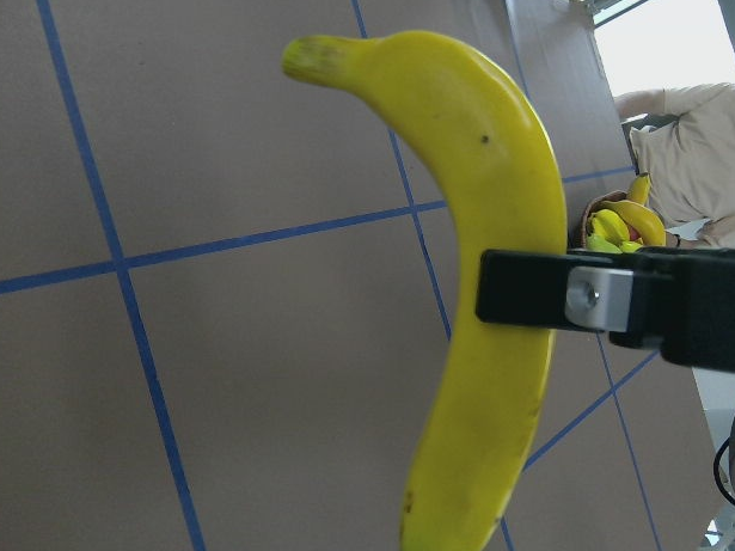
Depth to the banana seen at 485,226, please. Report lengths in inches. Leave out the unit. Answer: 6.9
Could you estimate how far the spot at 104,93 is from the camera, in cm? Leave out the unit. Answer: 49.8
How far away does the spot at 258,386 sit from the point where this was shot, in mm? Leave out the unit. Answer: 544
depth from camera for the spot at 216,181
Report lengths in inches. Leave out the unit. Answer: 21.9
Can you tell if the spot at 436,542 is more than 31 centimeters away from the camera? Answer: no
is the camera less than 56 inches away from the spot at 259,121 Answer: yes
